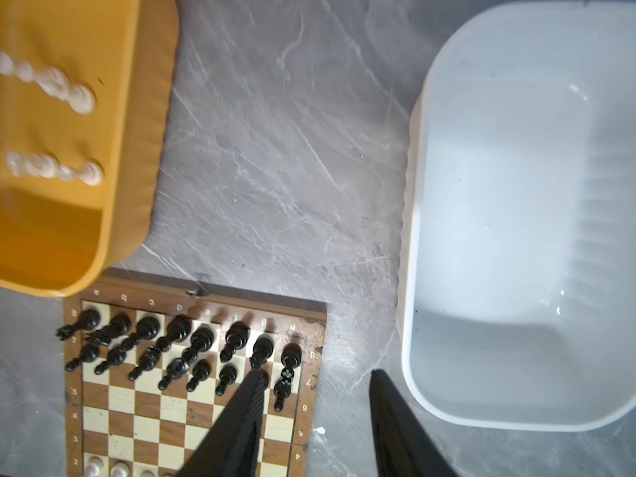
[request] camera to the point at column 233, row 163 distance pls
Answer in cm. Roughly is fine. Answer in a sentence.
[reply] In camera coordinates, the point at column 233, row 163 has a depth of 23 cm.
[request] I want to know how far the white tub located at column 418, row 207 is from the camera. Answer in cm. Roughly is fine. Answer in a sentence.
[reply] From the viewpoint of this photo, the white tub located at column 418, row 207 is 16 cm away.
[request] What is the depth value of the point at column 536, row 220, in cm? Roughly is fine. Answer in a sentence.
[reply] The camera sees the point at column 536, row 220 at a depth of 22 cm.
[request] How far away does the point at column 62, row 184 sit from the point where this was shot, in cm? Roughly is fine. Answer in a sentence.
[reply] The range from the camera to the point at column 62, row 184 is 23 cm.
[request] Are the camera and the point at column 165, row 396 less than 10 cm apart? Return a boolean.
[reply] false
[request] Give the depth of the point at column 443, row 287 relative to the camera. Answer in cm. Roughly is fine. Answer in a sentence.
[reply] Judging by eye, the point at column 443, row 287 is 24 cm from the camera.
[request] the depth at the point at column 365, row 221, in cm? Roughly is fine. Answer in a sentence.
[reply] From the viewpoint of this photo, the point at column 365, row 221 is 23 cm away.
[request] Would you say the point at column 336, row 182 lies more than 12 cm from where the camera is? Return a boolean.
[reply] true
